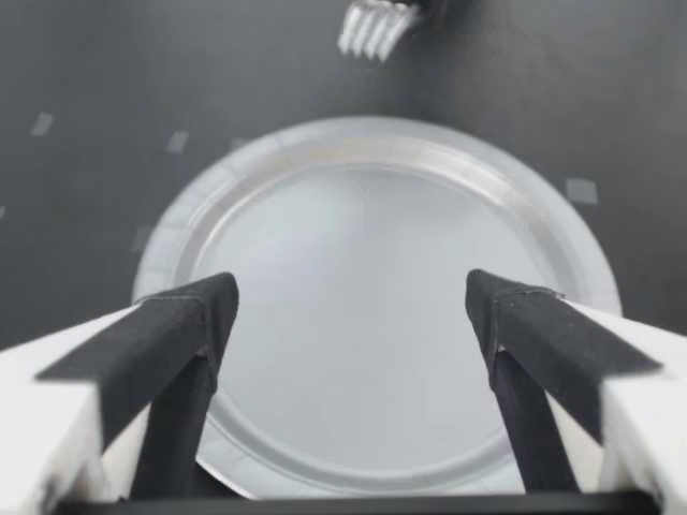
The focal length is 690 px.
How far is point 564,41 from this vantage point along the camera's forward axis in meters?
0.538

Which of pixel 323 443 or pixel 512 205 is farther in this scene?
pixel 512 205

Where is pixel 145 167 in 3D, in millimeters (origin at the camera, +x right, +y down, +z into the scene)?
(-140, -55, 436)

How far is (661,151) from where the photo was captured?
0.468 metres

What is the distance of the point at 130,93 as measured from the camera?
0.477 meters

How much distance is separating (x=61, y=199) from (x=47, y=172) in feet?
0.085

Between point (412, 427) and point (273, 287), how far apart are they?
0.362 ft

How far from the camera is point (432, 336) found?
36.6cm

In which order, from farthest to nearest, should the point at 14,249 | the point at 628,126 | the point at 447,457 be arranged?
the point at 628,126 → the point at 14,249 → the point at 447,457

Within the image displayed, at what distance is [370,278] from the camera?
388 mm

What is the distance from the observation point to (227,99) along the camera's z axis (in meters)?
0.478

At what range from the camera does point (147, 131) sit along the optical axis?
0.456 meters

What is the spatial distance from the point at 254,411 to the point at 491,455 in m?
0.116

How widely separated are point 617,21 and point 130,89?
1.262ft

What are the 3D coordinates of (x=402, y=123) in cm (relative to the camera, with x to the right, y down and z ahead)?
(2.4, -8.5, 45.0)

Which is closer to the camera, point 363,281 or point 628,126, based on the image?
point 363,281

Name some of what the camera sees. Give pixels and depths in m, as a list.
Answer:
- plate [355, 215]: 0.416 m

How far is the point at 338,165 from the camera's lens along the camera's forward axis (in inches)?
17.33
